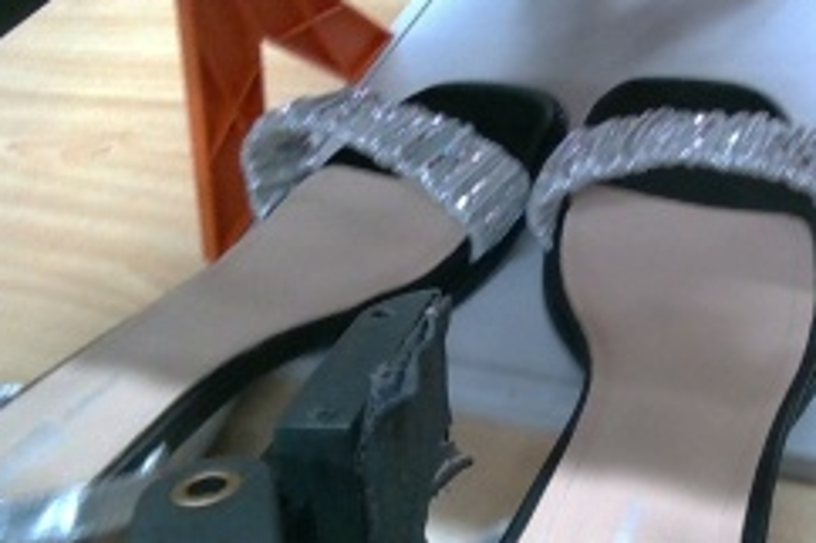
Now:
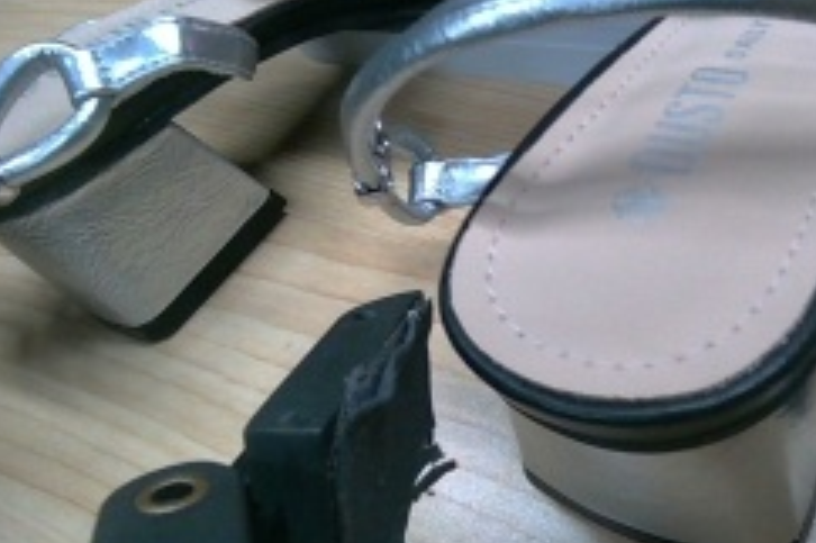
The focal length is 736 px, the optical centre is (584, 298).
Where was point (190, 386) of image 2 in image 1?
out of view
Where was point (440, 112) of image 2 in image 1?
hidden
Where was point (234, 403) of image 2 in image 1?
out of view
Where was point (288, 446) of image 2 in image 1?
on the gripper
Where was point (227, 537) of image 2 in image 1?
on the gripper
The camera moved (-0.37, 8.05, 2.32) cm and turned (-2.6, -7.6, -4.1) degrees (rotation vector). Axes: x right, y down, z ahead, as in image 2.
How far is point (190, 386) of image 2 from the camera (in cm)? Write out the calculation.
In image 1: out of view, so can't triangulate
Estimated depth ≈ 16.6 cm
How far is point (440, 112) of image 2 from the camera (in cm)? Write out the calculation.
In image 1: hidden, so can't triangulate
Estimated depth ≈ 20.7 cm
